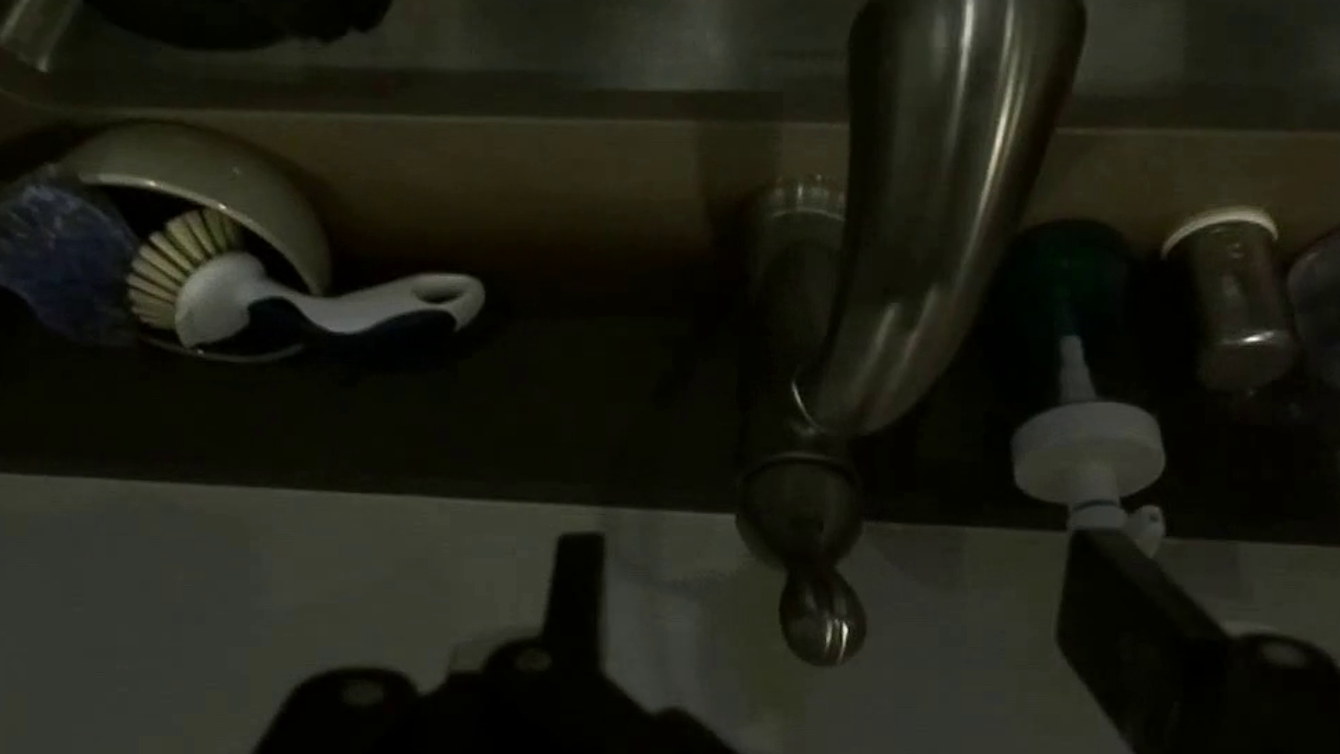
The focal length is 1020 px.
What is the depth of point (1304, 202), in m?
0.430
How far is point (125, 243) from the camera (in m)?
0.443
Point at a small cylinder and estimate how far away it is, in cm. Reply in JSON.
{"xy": [1246, 314], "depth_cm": 41.5}
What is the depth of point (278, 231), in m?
0.450
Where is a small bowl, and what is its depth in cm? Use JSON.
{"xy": [227, 178], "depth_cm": 44.0}
